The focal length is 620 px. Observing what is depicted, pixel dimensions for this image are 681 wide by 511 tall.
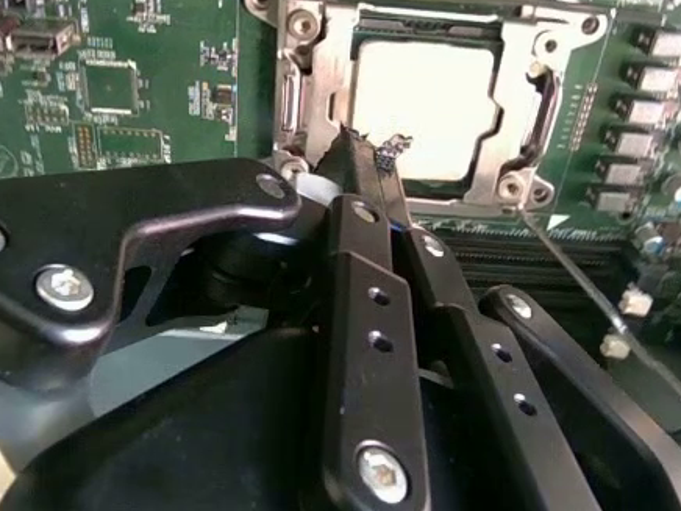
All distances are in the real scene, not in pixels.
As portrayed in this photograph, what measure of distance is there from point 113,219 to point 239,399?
31mm

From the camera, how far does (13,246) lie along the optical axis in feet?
0.235

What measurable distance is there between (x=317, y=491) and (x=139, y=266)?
0.142ft

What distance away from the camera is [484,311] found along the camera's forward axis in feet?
0.382

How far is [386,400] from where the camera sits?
0.075 metres

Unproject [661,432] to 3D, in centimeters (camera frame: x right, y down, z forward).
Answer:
(5.0, 2.8, 10.1)

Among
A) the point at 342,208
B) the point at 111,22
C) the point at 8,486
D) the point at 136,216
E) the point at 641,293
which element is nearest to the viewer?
the point at 8,486

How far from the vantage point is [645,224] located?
217 millimetres

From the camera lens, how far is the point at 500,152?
0.620 feet

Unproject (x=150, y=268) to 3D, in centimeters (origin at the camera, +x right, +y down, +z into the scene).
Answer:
(-2.9, 0.2, 9.2)

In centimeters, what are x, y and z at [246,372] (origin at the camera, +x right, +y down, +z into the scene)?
(-1.2, 1.5, 7.8)

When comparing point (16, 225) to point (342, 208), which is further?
point (342, 208)

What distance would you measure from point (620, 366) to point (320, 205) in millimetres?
169

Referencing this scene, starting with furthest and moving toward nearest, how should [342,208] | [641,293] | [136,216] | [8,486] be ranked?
[641,293]
[342,208]
[136,216]
[8,486]

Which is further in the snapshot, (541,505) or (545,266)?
(545,266)

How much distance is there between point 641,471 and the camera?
0.095 meters

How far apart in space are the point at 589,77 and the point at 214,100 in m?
0.114

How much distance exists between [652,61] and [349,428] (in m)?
0.164

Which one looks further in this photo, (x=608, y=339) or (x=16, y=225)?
(x=608, y=339)

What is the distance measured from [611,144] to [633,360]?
0.094 m

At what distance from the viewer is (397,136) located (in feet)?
0.607

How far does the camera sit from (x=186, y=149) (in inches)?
7.66

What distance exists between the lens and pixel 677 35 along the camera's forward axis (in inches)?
6.78
